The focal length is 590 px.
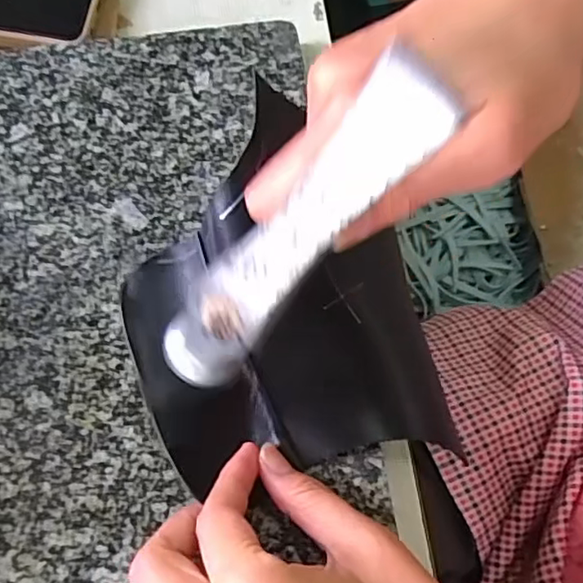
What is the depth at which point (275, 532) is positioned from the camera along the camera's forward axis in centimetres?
23.3

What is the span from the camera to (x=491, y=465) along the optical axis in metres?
0.37

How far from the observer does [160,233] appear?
0.30 meters

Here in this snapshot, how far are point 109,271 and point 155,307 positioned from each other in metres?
0.03

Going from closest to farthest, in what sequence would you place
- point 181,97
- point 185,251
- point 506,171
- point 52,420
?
point 506,171 < point 52,420 < point 185,251 < point 181,97

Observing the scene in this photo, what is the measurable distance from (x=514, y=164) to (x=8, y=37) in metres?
0.31

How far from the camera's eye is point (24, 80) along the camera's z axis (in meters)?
0.34

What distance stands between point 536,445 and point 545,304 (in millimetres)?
136

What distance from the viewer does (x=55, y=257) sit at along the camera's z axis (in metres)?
0.29

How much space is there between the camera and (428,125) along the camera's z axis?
130mm

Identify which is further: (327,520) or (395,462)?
(395,462)

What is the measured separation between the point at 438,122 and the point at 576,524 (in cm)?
30.5

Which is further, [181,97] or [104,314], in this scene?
[181,97]

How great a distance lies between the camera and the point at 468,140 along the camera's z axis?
0.607 feet

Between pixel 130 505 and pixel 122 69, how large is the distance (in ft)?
0.80

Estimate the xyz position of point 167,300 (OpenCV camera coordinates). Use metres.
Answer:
(-0.059, 0.005, 0.277)

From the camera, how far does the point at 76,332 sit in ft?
0.89

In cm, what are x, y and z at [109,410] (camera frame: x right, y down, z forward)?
(-8.2, 5.4, 25.5)

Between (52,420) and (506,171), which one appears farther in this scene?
(52,420)

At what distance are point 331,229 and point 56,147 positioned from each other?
22.9 centimetres

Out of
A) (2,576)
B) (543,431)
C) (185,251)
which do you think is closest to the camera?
(2,576)

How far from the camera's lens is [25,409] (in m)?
0.25

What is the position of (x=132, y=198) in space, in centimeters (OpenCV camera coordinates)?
(-8.3, -4.7, 30.6)
